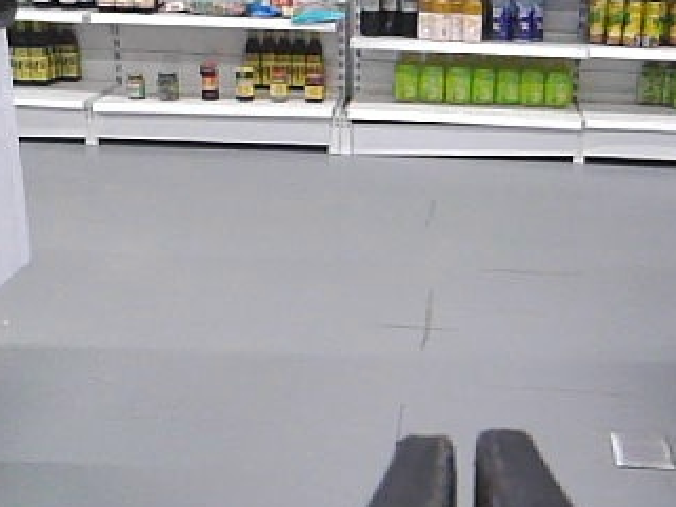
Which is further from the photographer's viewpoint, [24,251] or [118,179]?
[118,179]

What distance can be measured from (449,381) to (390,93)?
7.070ft

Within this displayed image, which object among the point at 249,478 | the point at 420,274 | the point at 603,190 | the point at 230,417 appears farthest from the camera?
the point at 603,190

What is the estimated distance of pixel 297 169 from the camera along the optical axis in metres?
3.786

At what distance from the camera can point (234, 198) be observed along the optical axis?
11.288ft

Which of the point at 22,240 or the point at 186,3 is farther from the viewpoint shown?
the point at 186,3

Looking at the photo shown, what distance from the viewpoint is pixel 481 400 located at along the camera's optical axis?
2.156m

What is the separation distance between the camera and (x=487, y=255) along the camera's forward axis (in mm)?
2966

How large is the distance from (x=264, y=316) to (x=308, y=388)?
1.281 ft

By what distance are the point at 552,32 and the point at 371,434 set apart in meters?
2.521

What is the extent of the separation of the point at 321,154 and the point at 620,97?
48.26 inches

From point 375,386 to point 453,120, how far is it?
1878 mm

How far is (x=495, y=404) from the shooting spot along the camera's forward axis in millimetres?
2136

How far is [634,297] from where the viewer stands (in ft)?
8.742

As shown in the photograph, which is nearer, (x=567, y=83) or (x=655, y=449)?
(x=655, y=449)

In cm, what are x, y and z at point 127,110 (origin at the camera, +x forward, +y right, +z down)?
(400.6, -77.8, -53.5)

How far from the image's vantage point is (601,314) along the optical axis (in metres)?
2.565

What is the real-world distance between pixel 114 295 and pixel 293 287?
0.441 m

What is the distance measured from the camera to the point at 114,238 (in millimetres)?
3095

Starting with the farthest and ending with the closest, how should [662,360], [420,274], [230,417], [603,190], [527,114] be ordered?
[527,114]
[603,190]
[420,274]
[662,360]
[230,417]

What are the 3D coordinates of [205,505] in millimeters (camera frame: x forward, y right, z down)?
(1819, -224, 431)

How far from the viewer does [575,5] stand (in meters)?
4.049

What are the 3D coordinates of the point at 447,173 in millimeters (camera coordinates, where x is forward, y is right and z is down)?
(3740, 391, -290)
